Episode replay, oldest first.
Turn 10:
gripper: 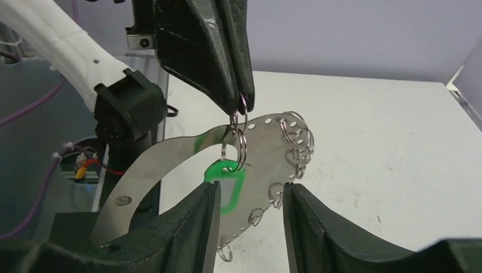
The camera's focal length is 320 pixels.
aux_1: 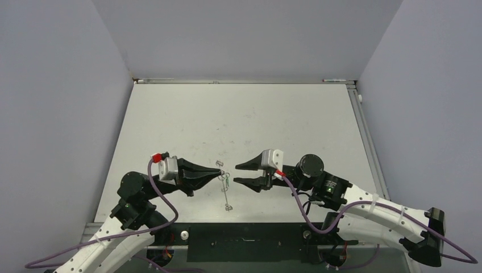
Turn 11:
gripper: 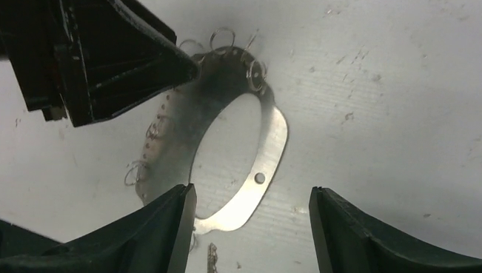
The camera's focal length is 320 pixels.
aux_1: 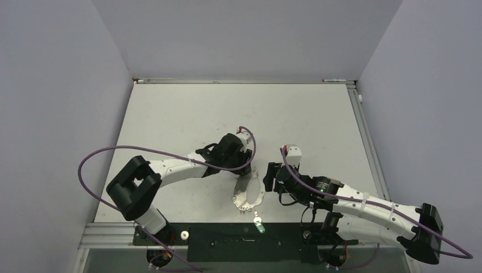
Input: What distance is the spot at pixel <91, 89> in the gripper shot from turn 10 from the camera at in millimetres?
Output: 414 millimetres
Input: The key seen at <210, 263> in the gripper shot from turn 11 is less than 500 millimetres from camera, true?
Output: yes
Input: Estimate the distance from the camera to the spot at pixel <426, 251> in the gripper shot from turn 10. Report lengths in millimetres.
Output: 34 millimetres
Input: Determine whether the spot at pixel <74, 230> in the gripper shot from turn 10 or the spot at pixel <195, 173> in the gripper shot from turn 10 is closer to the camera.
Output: the spot at pixel <74, 230> in the gripper shot from turn 10
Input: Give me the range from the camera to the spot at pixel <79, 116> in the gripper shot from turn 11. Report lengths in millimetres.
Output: 171 millimetres
